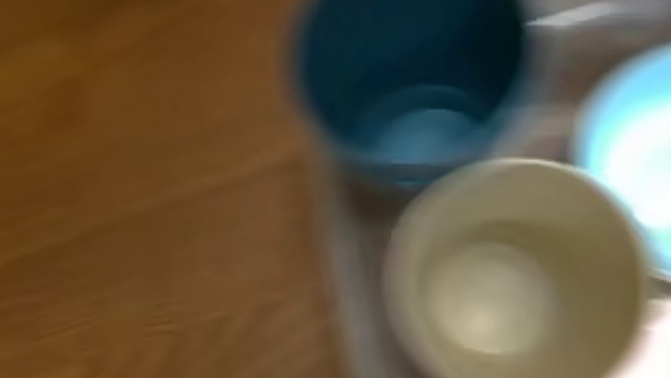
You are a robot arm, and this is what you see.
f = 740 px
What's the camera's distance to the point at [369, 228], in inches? 18.5 inches.
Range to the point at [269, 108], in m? Roughly 0.504 metres from the viewpoint.
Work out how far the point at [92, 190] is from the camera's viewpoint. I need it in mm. Maybe 516 millimetres.
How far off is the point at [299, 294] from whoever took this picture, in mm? It's 469 millimetres away.
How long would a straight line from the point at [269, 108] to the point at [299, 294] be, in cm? Straight line: 12.9 centimetres.
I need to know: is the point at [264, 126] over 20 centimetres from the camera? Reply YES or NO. YES
